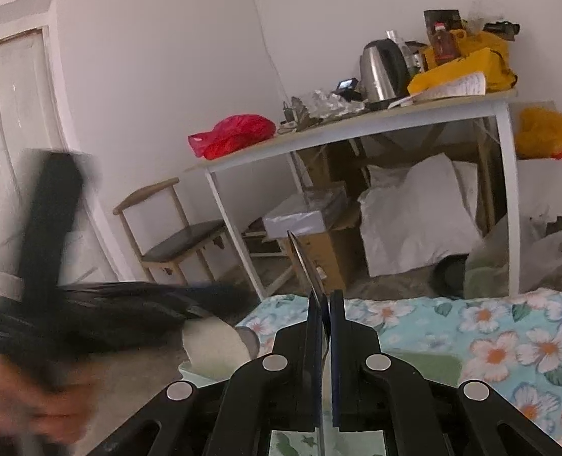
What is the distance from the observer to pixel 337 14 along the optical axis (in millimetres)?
1730

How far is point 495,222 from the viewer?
1159 mm

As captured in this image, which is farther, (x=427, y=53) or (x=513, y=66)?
(x=513, y=66)

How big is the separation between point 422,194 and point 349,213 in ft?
1.05

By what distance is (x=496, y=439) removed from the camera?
4.3cm

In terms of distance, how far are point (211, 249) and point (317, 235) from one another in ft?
2.79

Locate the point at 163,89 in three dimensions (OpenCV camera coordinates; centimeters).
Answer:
(-72.3, -80.1, 162.5)

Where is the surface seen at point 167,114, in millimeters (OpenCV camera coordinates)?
(-680, -650, 1656)

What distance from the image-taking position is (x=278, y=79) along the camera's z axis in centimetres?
228.7

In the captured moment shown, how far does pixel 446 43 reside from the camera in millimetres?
855

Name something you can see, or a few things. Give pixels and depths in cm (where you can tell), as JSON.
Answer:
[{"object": "thin metal utensil", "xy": [305, 262]}, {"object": "wooden chair", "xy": [170, 242], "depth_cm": 149.9}, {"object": "floral tablecloth", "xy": [550, 348], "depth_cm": 20.2}, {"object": "white side table", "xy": [373, 131], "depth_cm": 72.8}]

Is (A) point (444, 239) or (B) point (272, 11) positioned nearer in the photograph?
(A) point (444, 239)

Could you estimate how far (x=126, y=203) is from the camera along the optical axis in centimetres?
142.3

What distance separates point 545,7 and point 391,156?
1338 mm

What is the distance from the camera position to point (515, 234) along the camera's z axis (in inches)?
23.44

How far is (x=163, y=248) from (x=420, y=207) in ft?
3.94

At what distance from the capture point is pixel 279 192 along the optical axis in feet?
7.37

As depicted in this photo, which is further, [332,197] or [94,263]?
[94,263]
